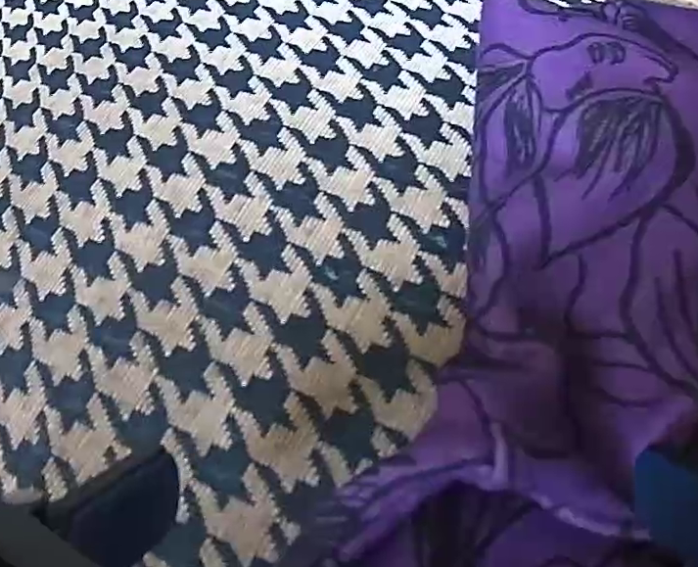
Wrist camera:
1. Depth reading at the spot at pixel (x=88, y=317)?
Around 8.0in.
2. Compute the norm of the vector from the spot at pixel (x=316, y=228) to the houndstooth sofa seat at (x=27, y=214).
Somewhere around 3.9in.
3. What distance is the houndstooth sofa seat at (x=27, y=214) from the camera at?
It's about 9.0in away.
4. Estimate how far from the lens the spot at pixel (x=316, y=228) is.
It's about 8.6in away.
5. The spot at pixel (x=3, y=26) closer than the spot at pixel (x=559, y=232)? (yes/no)
No.
6. Compute the depth of the spot at pixel (x=243, y=524) in camera coordinates.
About 6.4in from the camera.
